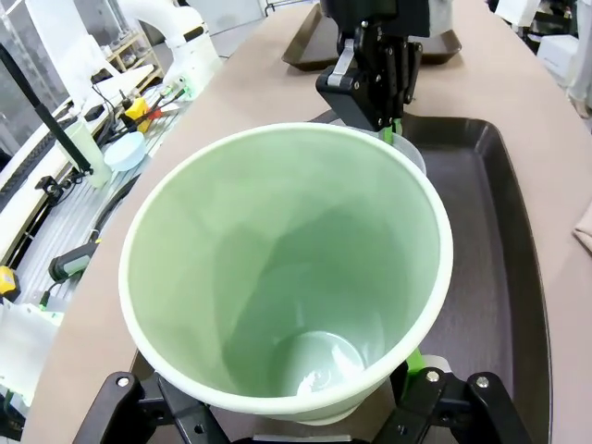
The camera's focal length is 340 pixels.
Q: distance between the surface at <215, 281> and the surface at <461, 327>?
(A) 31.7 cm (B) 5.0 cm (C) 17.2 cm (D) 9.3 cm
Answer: (C)
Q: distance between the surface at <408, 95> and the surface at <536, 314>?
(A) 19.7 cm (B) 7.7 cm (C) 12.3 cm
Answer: (A)
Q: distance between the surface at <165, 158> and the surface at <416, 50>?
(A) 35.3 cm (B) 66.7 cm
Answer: (A)
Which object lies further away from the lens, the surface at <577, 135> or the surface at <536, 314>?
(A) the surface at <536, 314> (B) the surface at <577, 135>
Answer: (B)
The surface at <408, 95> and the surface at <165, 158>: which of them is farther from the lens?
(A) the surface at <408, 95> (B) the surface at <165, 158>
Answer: (B)
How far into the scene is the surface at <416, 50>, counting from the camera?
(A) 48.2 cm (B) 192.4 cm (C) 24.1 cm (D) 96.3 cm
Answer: (C)
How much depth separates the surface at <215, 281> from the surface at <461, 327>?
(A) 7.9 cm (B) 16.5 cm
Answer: (A)
